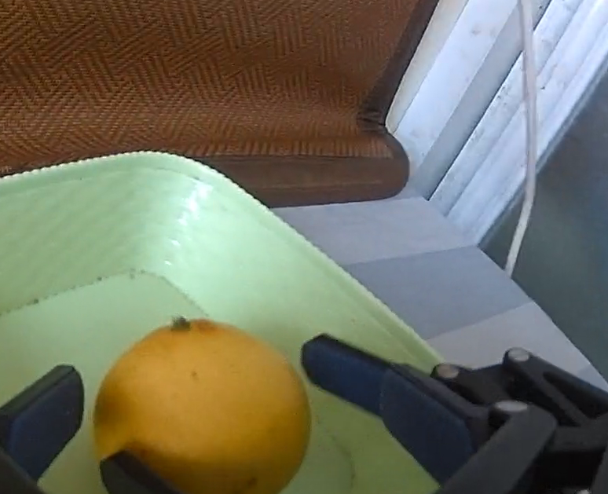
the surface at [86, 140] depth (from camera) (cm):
33.0
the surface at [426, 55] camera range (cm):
50.2
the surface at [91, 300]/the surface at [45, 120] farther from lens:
surface at [45, 120]
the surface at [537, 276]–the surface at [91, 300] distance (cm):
39.4
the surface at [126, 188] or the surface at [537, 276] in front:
surface at [126, 188]
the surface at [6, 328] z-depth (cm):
20.5
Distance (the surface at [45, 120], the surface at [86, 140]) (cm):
2.8
